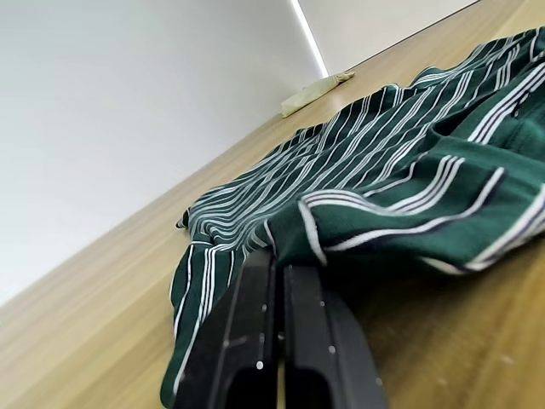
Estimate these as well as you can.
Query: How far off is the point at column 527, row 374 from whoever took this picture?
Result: Somewhere near 67 mm.
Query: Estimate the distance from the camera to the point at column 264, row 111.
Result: About 824 mm.
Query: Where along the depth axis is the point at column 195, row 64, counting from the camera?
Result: The point at column 195, row 64 sits about 693 mm away.
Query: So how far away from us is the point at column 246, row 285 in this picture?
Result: 69 mm or so.
